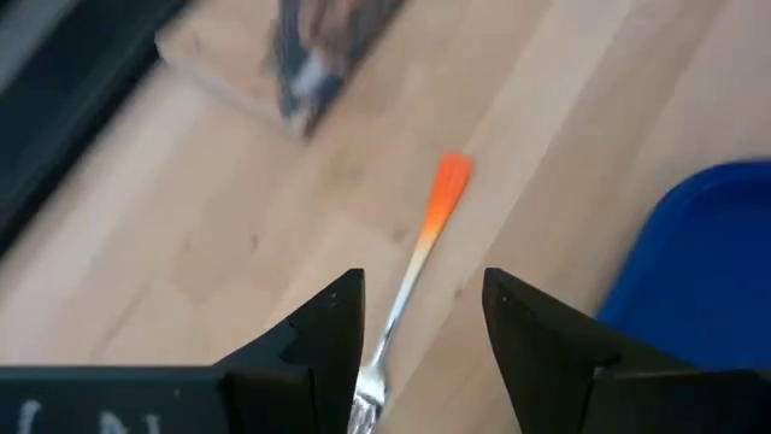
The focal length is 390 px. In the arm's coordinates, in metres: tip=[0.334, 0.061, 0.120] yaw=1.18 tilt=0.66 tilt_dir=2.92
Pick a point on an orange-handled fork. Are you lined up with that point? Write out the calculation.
Orange-handled fork: at (436, 206)
Spot straight below the gripper: (435, 317)
Offset right in the image ~ 0.003 m
Offset up in the image ~ 0.069 m
Image right, in the arm's axes = (cos(yaw), sin(yaw)) = (cos(1.18), sin(1.18)) = (0.381, 0.925)
Image up, in the arm's axes = (-sin(yaw), cos(yaw)) = (-0.925, 0.381)
Move = offset right * image right + offset up * image up = 0.003 * (0.381, 0.925) + 0.069 * (-0.925, 0.381) = (-0.063, 0.029) m
Goal = tip + move = (0.334, 0.061) + (-0.063, 0.029) = (0.271, 0.090) m
Distance to move = sqrt((-0.063)**2 + 0.029**2) = 0.069 m
Lined up (within 0.02 m)? 0.069 >= 0.02, so no
